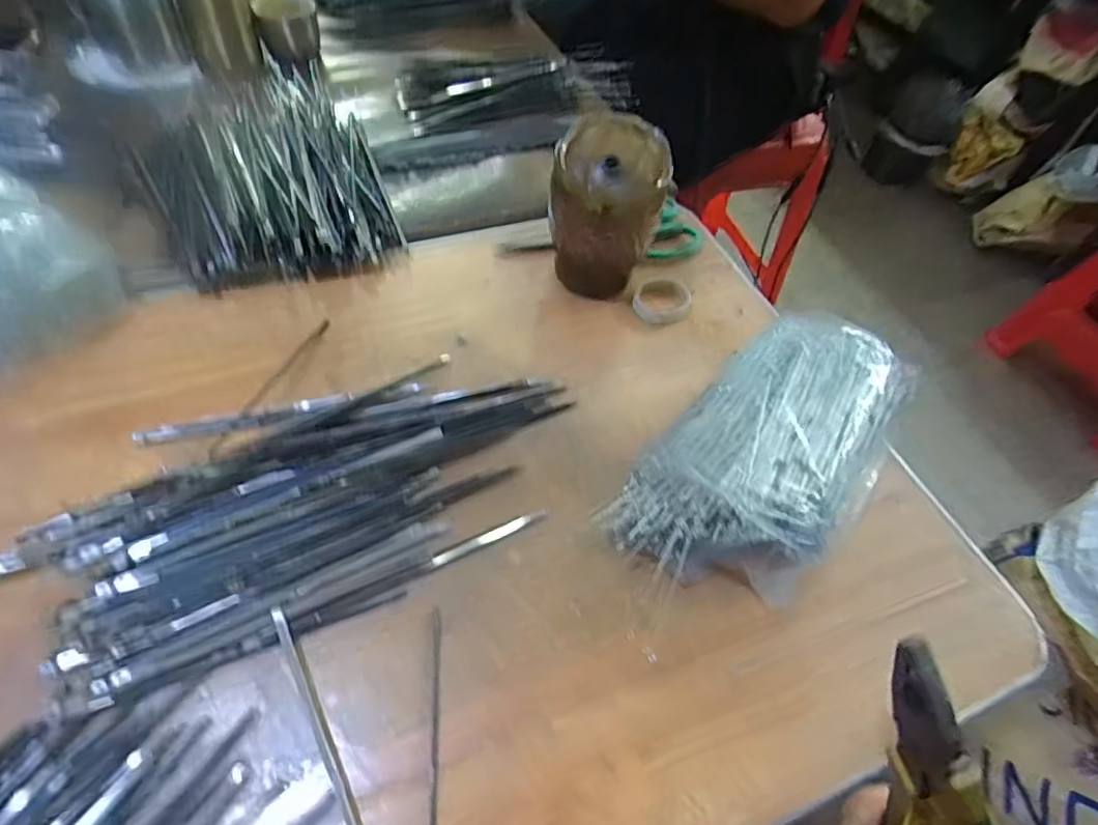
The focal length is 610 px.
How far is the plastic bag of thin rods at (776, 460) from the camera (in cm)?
39.4
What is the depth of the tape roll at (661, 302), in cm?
50.4
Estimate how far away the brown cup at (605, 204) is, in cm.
47.6
